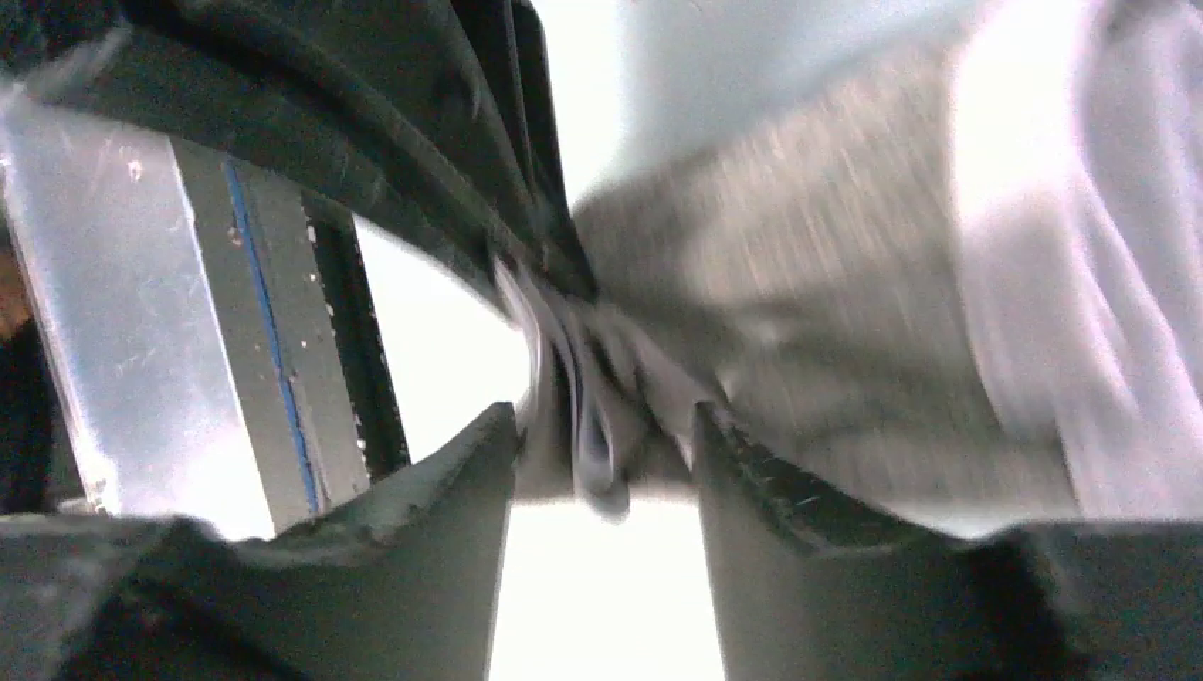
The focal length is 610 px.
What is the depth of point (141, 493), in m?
0.537
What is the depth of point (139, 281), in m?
0.428
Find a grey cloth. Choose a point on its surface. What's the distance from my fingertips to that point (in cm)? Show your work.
Where the fingertips would meet: at (604, 413), depth ≈ 14.9 cm
Grey cloth: at (783, 254), depth ≈ 15.0 cm
Ahead = object depth - fingertip depth = 15.0 - 14.9 = 0.1 cm
Right of the fingertips ≈ 4.4 cm
Down from the fingertips ≈ -3.9 cm
Total distance = sqrt(ahead^2 + right^2 + down^2) = sqrt(0.1^2 + 4.4^2 + (-3.9)^2) = 5.9 cm
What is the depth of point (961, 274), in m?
0.132
